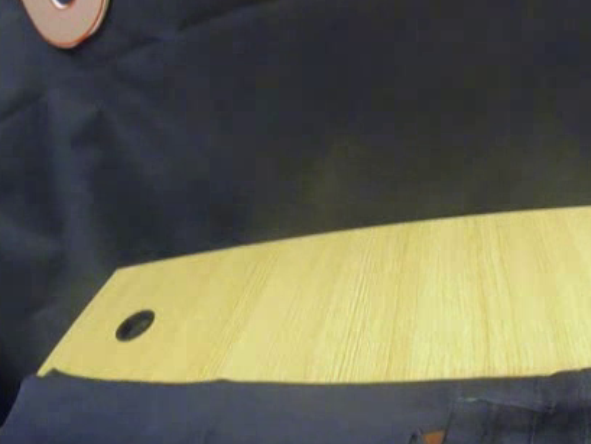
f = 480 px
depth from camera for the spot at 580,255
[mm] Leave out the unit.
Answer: 382
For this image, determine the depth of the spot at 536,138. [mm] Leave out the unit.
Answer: 412
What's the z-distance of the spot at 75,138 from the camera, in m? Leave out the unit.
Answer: 0.635
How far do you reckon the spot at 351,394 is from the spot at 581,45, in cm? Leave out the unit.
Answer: 39.6
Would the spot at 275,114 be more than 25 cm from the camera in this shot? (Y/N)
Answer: Y
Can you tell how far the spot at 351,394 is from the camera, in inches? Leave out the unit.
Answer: 12.4
